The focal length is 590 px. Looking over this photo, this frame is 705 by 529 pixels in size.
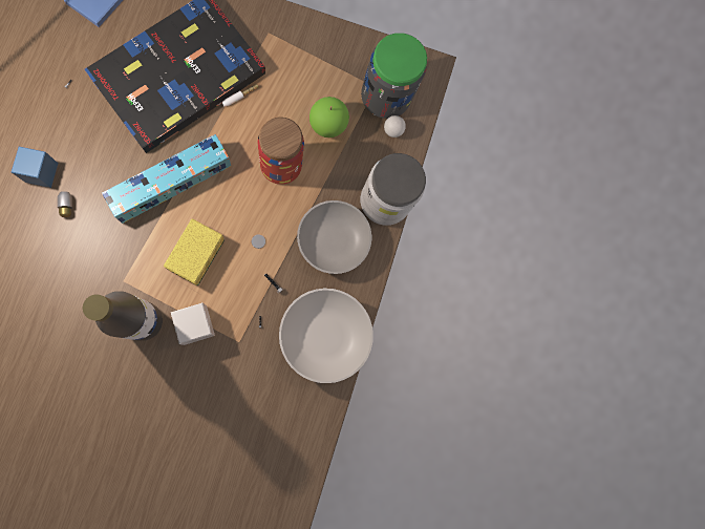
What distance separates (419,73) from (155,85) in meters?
0.41

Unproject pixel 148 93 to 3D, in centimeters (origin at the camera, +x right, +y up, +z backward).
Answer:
(-32.4, 27.1, -91.9)

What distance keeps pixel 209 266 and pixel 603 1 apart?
5.826ft

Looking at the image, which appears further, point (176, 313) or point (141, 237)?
point (141, 237)

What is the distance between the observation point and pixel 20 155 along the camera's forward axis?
853mm

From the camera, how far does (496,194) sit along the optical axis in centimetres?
187.3

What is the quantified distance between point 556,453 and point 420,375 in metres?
0.46

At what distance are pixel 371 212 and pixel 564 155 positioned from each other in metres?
1.22

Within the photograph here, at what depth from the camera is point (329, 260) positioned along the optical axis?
0.93 meters

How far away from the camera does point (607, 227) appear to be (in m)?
1.90

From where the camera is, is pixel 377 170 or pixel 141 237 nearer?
pixel 377 170

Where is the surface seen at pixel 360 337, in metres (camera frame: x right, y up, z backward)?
(0.011, -0.112, -0.906)

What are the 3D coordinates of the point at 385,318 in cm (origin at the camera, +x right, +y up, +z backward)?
(9.7, -16.1, -176.8)

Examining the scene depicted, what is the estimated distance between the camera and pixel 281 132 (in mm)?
833

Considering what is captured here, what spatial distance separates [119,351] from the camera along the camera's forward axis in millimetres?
875

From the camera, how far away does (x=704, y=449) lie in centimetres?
181.6

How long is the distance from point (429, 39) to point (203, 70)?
1187mm

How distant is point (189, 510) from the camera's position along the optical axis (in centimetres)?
85.1

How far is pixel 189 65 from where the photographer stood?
0.94 meters

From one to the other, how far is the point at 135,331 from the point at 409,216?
1.18 m
